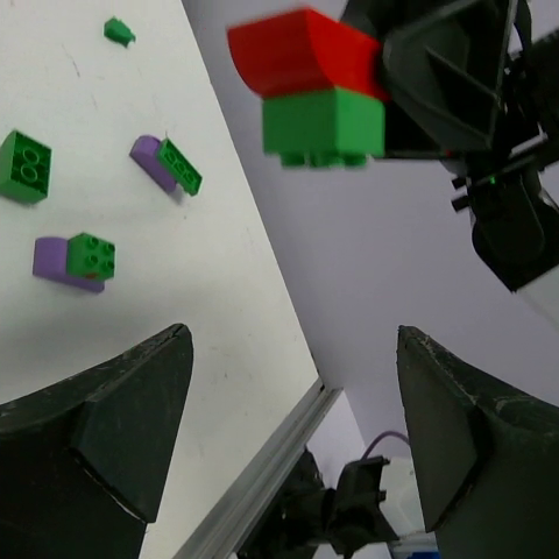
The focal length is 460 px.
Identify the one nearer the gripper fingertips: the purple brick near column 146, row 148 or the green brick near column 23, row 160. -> The green brick
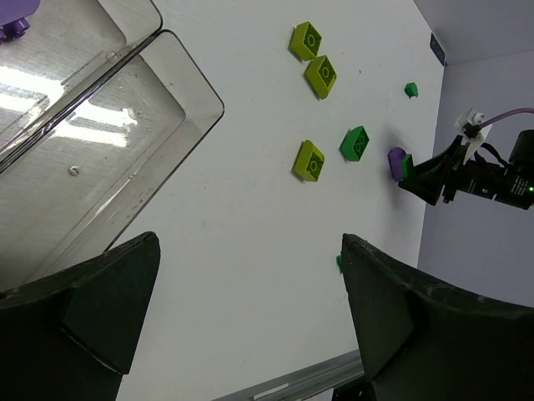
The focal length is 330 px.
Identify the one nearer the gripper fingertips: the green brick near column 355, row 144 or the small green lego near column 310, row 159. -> The small green lego
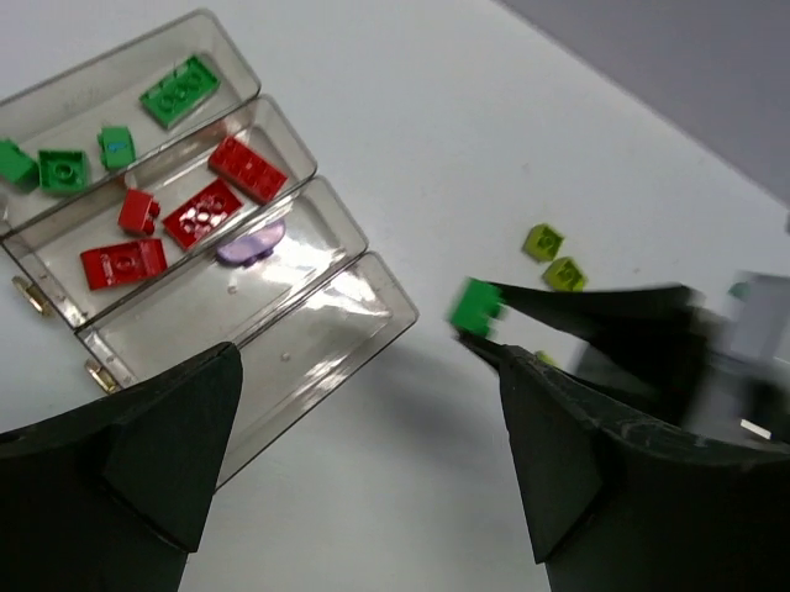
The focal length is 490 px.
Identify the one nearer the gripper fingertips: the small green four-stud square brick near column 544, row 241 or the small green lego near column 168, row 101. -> The small green lego
